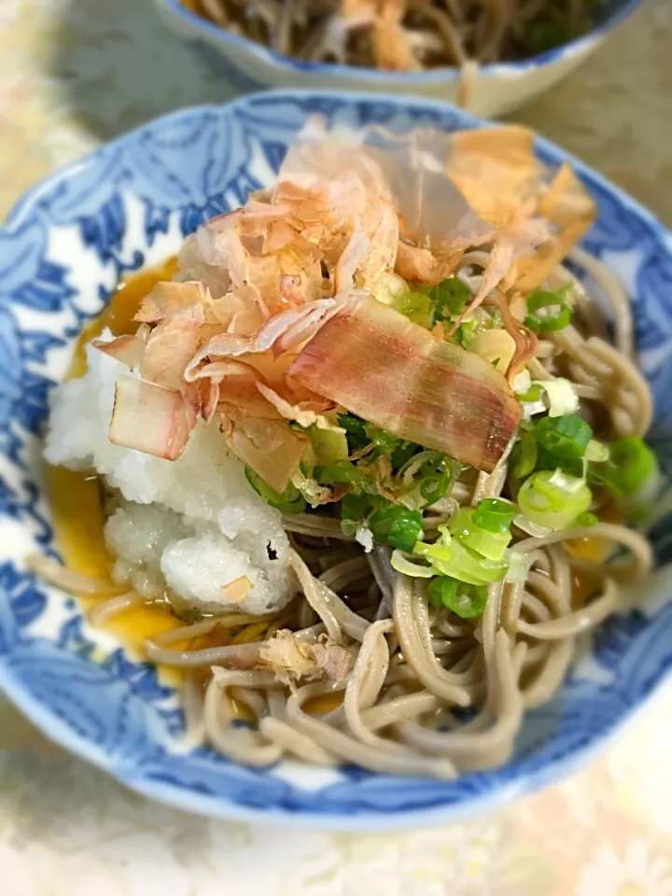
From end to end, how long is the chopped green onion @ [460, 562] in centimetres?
2.0 cm
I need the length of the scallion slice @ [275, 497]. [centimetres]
1.4 cm
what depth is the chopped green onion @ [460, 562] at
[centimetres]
25.7 cm
